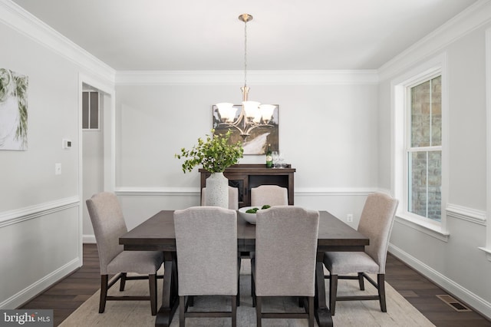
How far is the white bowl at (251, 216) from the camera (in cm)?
257.6
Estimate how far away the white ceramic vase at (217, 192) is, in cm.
271.3
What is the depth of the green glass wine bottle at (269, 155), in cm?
443.4
